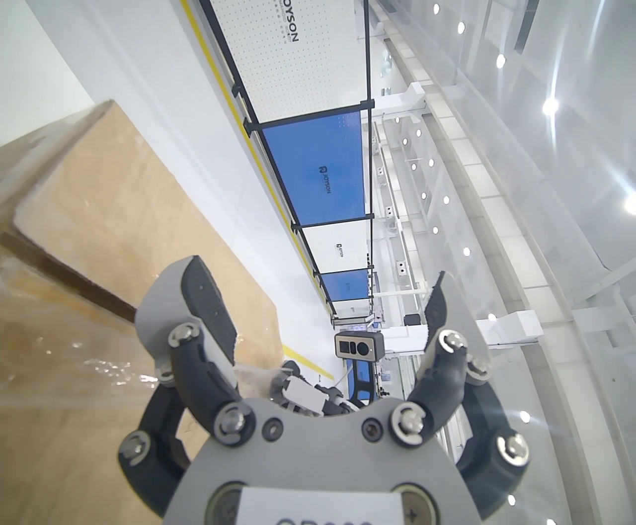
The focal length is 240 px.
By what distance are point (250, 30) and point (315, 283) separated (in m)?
3.303

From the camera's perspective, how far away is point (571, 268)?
13.558 ft

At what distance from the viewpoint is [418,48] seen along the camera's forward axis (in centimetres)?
671.7

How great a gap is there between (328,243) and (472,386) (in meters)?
3.363

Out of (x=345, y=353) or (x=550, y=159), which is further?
(x=550, y=159)

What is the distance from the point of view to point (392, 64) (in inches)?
280.83

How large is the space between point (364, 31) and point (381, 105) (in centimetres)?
587.4

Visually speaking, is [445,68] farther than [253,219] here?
Yes

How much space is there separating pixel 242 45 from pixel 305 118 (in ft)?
2.224

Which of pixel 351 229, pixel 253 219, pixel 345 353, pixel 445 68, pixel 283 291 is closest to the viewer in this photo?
pixel 345 353

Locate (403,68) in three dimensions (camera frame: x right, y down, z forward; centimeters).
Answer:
(243.2, -593.6, 696.3)

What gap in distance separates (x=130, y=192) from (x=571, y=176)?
5725 mm

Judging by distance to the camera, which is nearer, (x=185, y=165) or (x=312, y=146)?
(x=185, y=165)

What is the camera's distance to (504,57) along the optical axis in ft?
14.322

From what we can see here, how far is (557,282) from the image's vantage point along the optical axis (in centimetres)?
453.1

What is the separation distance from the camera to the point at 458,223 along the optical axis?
21.356 feet

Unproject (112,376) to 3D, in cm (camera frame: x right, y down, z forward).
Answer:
(-11.8, 6.4, 12.5)

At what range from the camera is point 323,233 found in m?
3.267

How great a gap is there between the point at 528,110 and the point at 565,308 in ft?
12.864

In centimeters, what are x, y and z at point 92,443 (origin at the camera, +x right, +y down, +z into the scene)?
(-11.8, 9.3, 11.0)

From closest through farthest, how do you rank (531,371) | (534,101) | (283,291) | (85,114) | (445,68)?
(85,114), (283,291), (534,101), (531,371), (445,68)

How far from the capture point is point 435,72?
6436mm

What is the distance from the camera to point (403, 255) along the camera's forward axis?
694.6 cm
